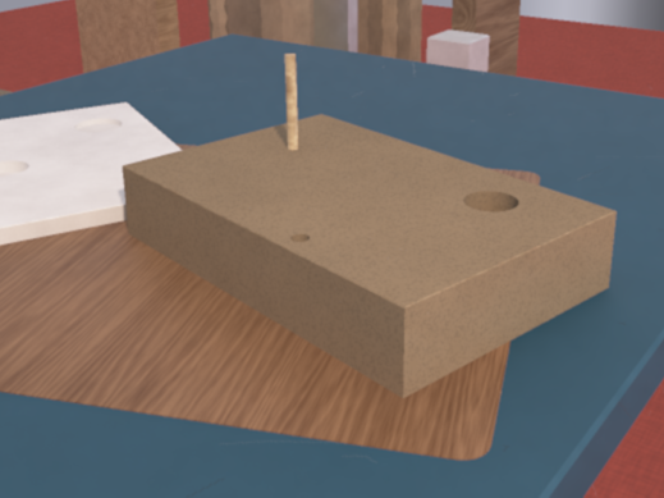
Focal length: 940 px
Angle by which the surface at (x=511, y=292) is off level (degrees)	90 deg
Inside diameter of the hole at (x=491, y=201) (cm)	2.7 cm
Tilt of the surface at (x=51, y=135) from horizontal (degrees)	0 deg
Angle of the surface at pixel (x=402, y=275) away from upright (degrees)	90 deg
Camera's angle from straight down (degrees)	65 deg
